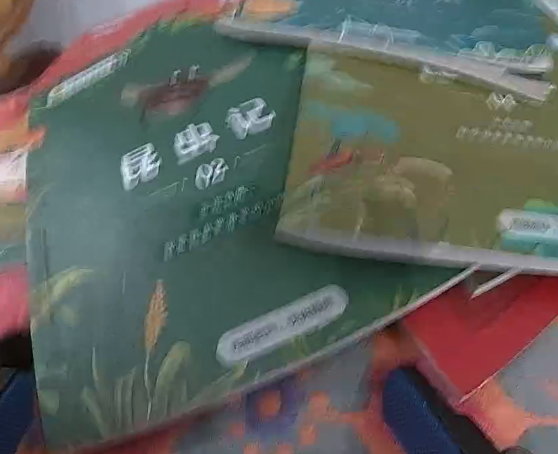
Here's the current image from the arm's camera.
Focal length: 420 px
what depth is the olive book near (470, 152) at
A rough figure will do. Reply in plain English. It's roughly 5 inches from the lens.
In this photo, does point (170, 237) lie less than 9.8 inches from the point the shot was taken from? Yes.
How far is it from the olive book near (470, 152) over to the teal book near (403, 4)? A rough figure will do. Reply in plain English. About 5 inches.
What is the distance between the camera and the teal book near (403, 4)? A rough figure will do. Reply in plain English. The camera is 8 inches from the teal book near (403, 4).
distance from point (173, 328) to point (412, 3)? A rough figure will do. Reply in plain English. My estimate is 9 inches.
